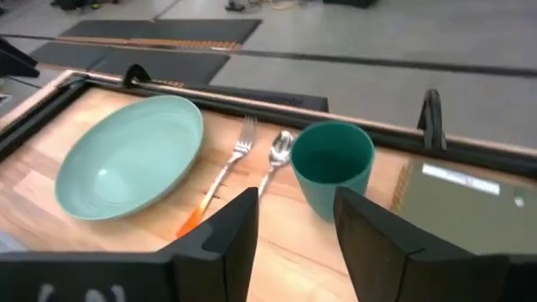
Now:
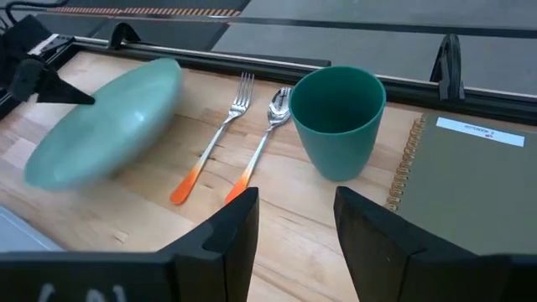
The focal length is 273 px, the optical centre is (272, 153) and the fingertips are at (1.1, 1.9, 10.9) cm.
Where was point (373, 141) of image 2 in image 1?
[364, 189]
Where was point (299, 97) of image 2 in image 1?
[298, 149]
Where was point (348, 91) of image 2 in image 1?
[342, 144]
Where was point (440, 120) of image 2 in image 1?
[425, 166]
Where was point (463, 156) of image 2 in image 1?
[446, 202]
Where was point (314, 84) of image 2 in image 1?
[311, 138]
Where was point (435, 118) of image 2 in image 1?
[421, 164]
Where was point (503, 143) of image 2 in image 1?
[481, 191]
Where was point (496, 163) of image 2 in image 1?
[475, 209]
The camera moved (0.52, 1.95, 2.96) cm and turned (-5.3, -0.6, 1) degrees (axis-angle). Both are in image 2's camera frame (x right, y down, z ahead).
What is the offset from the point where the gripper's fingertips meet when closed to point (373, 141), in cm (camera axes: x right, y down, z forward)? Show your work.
In image 1: (364, 189)
Lens distortion: small
Without the rotation = (364, 189) rotated by (5.3, 0.6, -1) degrees = (367, 162)
Parallax in y = 162 - 141 = 21 px
Pixels from centre = 162 - 153 = 9 px
Depth = (focal length * move down - pixels from centre * move ahead) / parallax = (273 * 1.95 - 9 * 2.96) / 21 = (532.35 - 26.64) / 21 = 505.71 / 21 = 24.1 cm
Right of the camera = (x - centre x) * depth / focal length = (373 - 272) * 24.1 / 273 = 8.9 cm
Down from the camera = (y - centre y) * depth / focal length = (141 - 153) * 24.1 / 273 = -1.1 cm
Offset = (right, down, depth) - fingertips = (8.9, -1.1, 24.1) - (1.1, 1.9, 10.9) = (7.8, -3.0, 13.2) cm
Between the fingers? no
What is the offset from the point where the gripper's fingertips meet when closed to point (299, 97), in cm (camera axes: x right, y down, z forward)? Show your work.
In image 1: (298, 149)
Lens distortion: small
Without the rotation = (298, 149) rotated by (5.3, 0.6, -1) degrees = (301, 123)
Parallax in y = 123 - 97 = 26 px
Pixels from centre = 123 - 153 = -30 px
Depth = (focal length * move down - pixels from centre * move ahead) / parallax = (273 * 1.95 - (-30) * 2.96) / 26 = (532.35 - (-88.8)) / 26 = 621.15 / 26 = 23.9 cm
Right of the camera = (x - centre x) * depth / focal length = (299 - 272) * 23.9 / 273 = 2.4 cm
Down from the camera = (y - centre y) * depth / focal length = (97 - 153) * 23.9 / 273 = -4.9 cm
Offset = (right, down, depth) - fingertips = (2.4, -4.9, 23.9) - (1.1, 1.9, 10.9) = (1.3, -6.8, 13.0) cm
Between the fingers? no
